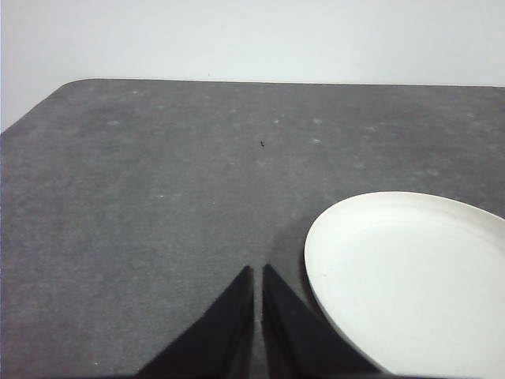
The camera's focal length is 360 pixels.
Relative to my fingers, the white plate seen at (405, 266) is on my right.
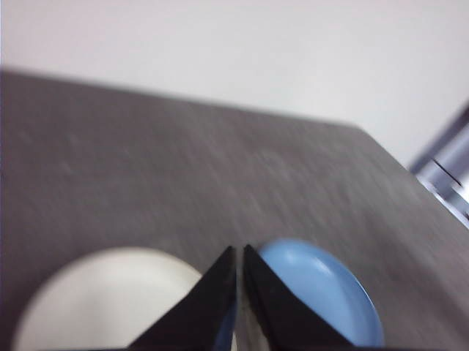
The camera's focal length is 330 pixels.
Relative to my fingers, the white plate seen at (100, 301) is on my left.
